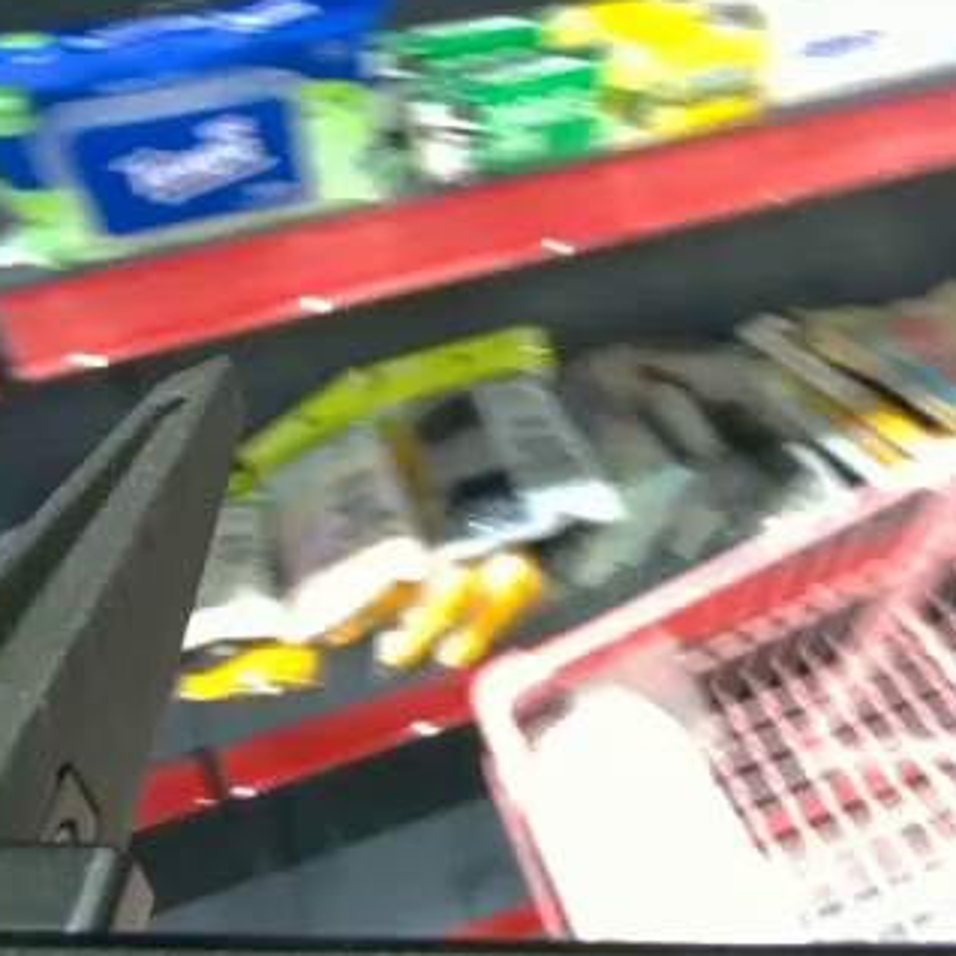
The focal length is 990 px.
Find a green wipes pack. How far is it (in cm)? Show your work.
Pixel: (157, 124)
Opposite edges: (138, 20), (169, 228)
Span in pixels = √((169 − 138)² + (228 − 20)²) = 210 px
Actual span ≈ 9.0 cm
Distance from the camera = focal length × actual span ÷ span in pixels = 990 × 9.0 ÷ 210 = 42.4 cm
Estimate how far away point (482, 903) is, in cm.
103.0
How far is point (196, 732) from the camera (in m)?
0.767
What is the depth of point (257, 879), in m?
1.049
